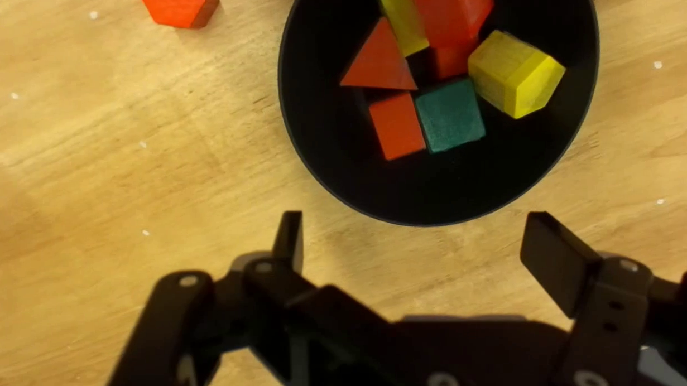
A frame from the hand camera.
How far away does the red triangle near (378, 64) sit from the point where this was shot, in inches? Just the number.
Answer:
9.4
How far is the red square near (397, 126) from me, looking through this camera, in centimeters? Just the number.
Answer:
25.5
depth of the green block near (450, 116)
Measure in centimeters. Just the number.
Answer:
26.4
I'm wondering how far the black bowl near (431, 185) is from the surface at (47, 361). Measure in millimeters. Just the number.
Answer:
381
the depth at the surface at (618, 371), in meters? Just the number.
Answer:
0.070
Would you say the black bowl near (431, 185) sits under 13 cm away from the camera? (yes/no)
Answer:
No
